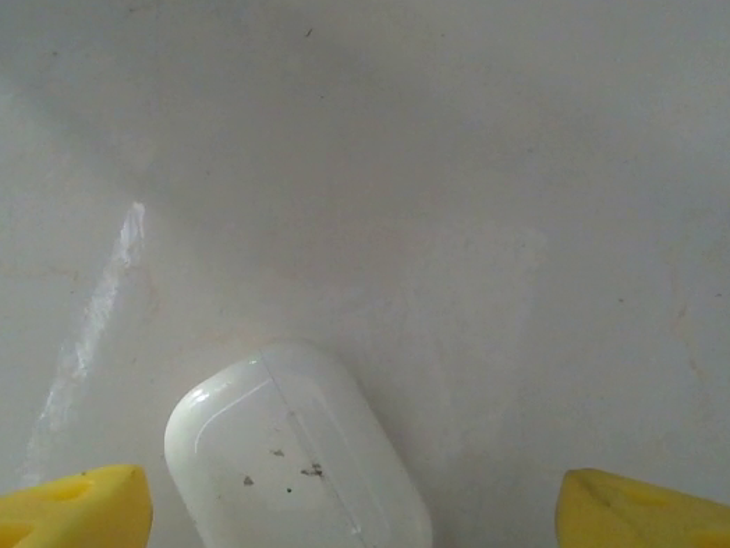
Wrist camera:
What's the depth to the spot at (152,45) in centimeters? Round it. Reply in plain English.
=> From the viewpoint of this photo, the spot at (152,45) is 16 cm away.
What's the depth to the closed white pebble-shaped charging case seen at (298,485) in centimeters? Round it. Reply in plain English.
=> From the viewpoint of this photo, the closed white pebble-shaped charging case seen at (298,485) is 12 cm away.
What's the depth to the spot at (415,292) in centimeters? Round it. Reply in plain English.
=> From the viewpoint of this photo, the spot at (415,292) is 14 cm away.
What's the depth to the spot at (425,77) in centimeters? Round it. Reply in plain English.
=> From the viewpoint of this photo, the spot at (425,77) is 16 cm away.
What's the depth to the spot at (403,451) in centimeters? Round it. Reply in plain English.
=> From the viewpoint of this photo, the spot at (403,451) is 13 cm away.
